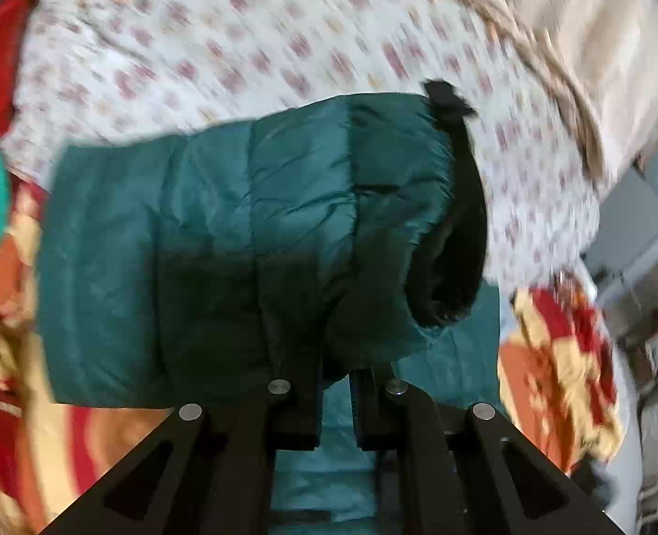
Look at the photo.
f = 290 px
Depth reading at the floral bedsheet at <245, 53>, in cm? Leave out the unit.
29.9

What's the distance from my viewpoint to point <331, 88>, in cm? Leave out the unit.
34.2

More than 40 cm between the camera and point <335, 500>? (Y/N)
N.

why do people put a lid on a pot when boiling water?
It traps heat so the water boils faster.

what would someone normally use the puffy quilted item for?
Wearing to keep warm

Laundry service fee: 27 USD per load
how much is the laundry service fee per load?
27 USD

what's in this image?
A black gripper in front of a folded green quilted garment, with a flower-print sheet and colorful patterned fabric around it.

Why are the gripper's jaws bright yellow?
They aren't, they're black.

Using depth, how far is point <328, 73> from the floral bedsheet at <245, 53>, in cm? Leave out the unit.
12.1

